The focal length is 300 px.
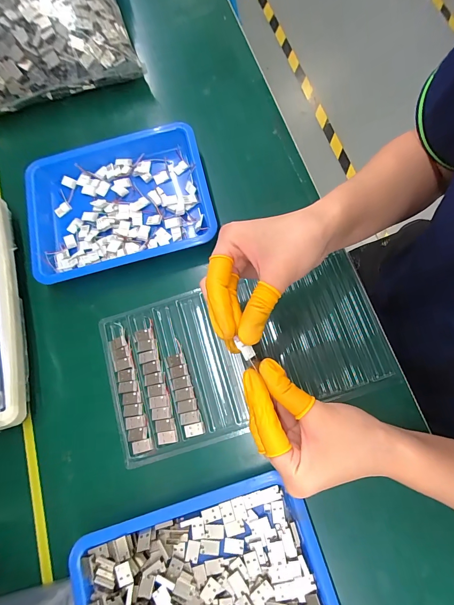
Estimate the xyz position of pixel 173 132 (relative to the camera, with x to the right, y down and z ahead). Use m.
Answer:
(-0.064, -0.210, 0.404)

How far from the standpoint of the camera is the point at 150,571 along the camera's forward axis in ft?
0.82

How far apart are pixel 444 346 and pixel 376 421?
9.7 centimetres

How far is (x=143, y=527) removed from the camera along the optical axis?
0.863ft

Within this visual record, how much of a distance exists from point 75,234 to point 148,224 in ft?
0.30

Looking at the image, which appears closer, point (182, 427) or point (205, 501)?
point (205, 501)

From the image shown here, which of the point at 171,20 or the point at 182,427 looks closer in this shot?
the point at 182,427

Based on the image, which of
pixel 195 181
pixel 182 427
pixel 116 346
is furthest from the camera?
pixel 195 181

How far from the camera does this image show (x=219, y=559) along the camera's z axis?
261mm

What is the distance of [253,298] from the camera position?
0.733ft

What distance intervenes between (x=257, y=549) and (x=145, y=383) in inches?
7.49

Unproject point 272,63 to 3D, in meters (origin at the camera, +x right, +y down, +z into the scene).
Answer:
(0.211, -1.069, 1.453)

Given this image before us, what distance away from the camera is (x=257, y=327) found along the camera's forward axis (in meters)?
0.22

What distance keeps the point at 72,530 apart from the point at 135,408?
0.13m

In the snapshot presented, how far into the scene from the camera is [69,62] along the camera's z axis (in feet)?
1.40

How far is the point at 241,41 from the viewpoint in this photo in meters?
0.47

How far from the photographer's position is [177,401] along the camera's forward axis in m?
0.31

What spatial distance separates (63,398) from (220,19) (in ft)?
1.84

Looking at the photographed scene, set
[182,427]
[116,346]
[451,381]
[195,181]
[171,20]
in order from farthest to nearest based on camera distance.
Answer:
[171,20]
[195,181]
[116,346]
[182,427]
[451,381]

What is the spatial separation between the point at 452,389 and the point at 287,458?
16.7 cm

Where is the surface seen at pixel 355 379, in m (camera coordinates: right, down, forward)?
(0.131, 0.079, 0.294)

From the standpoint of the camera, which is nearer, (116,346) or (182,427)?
(182,427)

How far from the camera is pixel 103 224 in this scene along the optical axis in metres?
0.39
